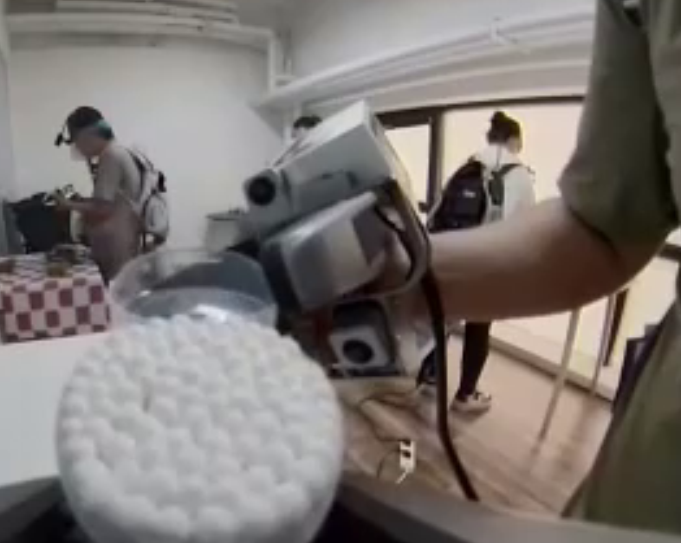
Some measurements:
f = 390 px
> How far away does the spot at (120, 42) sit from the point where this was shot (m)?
3.243m
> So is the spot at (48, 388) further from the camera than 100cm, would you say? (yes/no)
no
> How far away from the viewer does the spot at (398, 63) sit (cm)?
284.1cm
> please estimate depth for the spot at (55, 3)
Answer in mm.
2618mm
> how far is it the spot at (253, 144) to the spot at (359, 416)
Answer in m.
3.419m
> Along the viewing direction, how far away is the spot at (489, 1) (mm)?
2415mm
